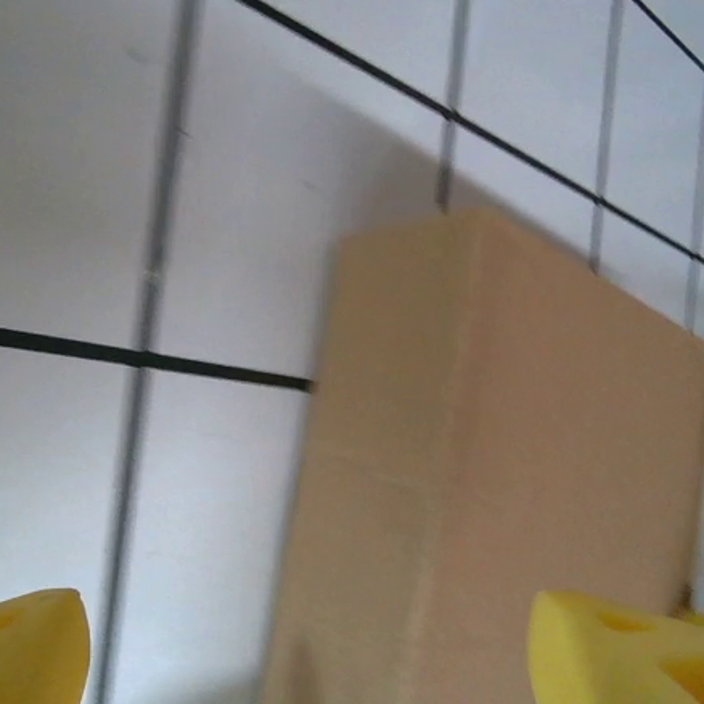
Estimate the camera's range to the box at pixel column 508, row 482. Round it. Answer in a sentence. Answer: The camera is 16 cm from the box.
How far must the arm move sideways so the gripper is aligned with the box? Round it. Tell me briefly. Answer: Looks like 5 cm right.
